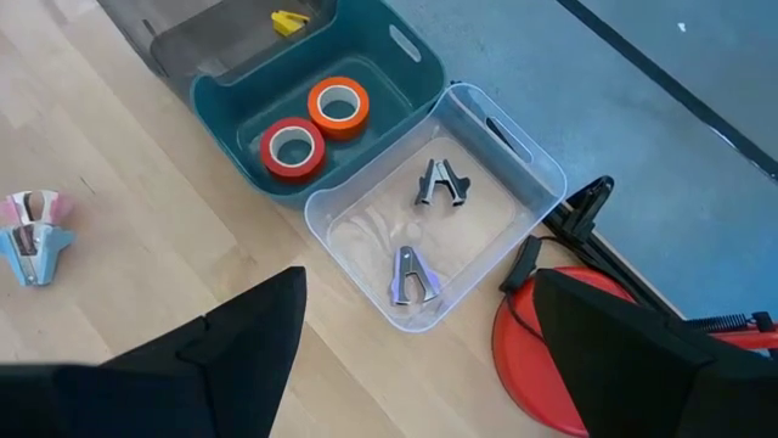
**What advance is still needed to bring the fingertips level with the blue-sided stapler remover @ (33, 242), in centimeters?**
The blue-sided stapler remover @ (33, 242) is 21.8 centimeters ahead.

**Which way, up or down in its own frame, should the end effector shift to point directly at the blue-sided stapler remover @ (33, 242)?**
In the gripper's own frame, the vertical direction toward the blue-sided stapler remover @ (33, 242) is down.

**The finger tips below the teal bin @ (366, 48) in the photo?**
Yes.

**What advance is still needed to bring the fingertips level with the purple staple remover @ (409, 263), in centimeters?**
The purple staple remover @ (409, 263) is 24.0 centimeters ahead.

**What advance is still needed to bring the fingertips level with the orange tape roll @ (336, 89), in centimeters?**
The orange tape roll @ (336, 89) is 32.5 centimeters ahead.

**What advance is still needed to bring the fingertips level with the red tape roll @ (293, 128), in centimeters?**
The red tape roll @ (293, 128) is 29.4 centimeters ahead.

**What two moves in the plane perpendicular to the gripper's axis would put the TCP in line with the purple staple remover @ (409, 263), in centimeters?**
In the tool frame, pointing the fingers straight at the purple staple remover @ (409, 263) calls for a shift of 1.0 centimeters right and 11.6 centimeters down.

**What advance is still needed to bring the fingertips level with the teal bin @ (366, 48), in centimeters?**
The teal bin @ (366, 48) is 36.6 centimeters ahead.

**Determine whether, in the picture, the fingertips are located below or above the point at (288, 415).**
The fingertips appear above the point at (288, 415) in the picture.

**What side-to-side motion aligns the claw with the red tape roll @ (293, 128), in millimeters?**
102 millimeters left, more or less.

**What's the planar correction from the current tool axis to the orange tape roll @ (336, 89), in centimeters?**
The sideways and vertical offset from the gripper's axis to the orange tape roll @ (336, 89) is 6.3 centimeters left and 3.7 centimeters up.

